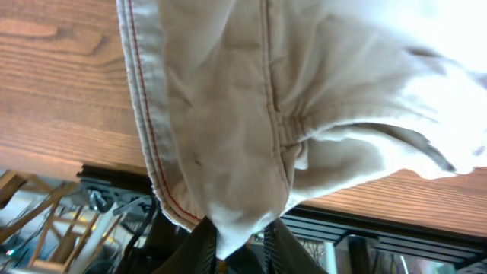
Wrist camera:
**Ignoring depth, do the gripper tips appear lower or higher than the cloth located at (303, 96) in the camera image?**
Lower

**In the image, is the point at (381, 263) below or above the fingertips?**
Below

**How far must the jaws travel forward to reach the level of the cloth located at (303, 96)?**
4.5 in

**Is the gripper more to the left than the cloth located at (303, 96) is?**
Yep

